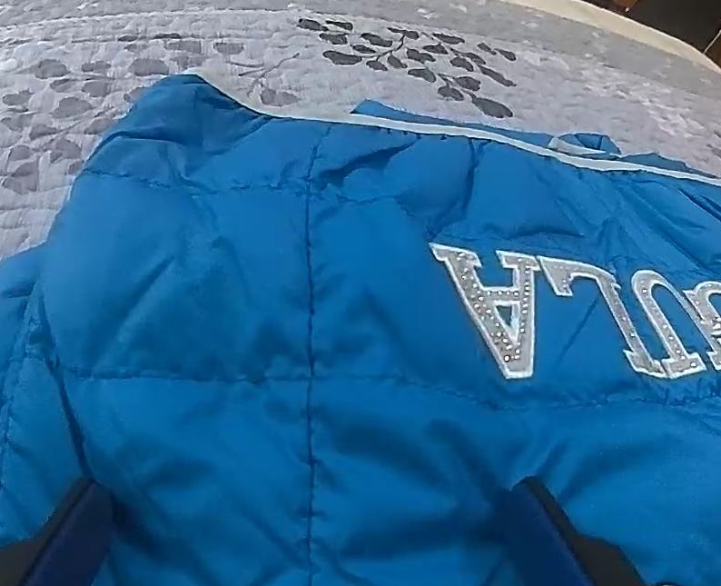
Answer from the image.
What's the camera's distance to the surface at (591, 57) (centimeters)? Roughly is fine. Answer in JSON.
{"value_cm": 56}

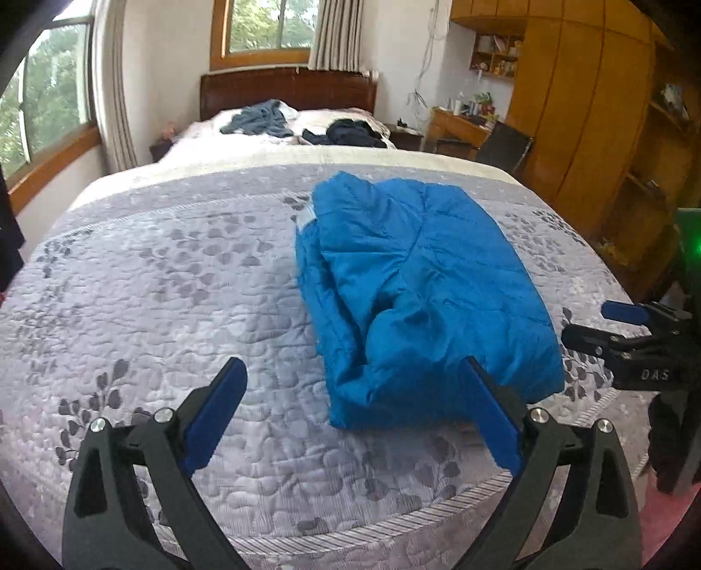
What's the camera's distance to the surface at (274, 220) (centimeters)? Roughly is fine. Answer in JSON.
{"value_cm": 42}

